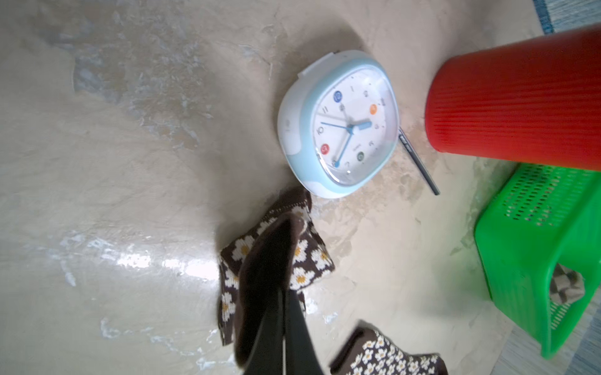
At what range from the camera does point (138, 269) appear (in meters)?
0.144

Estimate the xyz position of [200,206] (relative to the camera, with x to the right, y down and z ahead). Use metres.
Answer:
(-0.073, 0.013, 0.152)

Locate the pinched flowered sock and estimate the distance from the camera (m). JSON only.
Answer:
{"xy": [308, 256], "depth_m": 0.161}

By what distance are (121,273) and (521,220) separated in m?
0.469

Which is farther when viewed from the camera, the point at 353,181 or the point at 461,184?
the point at 461,184

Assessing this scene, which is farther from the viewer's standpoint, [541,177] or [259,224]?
[541,177]

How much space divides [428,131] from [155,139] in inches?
10.38

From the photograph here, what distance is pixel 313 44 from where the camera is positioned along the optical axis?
0.160 metres

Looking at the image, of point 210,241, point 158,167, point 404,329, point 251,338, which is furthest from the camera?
point 404,329

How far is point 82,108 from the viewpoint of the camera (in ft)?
0.364

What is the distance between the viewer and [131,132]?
123mm

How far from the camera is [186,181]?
0.472ft

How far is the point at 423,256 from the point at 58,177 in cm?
37.2

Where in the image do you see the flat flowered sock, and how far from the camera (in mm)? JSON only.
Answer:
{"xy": [390, 357], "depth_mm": 329}

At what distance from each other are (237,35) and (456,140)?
9.24 inches

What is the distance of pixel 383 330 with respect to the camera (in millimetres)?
303

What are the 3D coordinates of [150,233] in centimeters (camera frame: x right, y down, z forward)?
(-10.4, 3.0, 14.2)

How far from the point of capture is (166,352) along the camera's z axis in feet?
0.553

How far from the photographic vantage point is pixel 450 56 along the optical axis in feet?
0.761
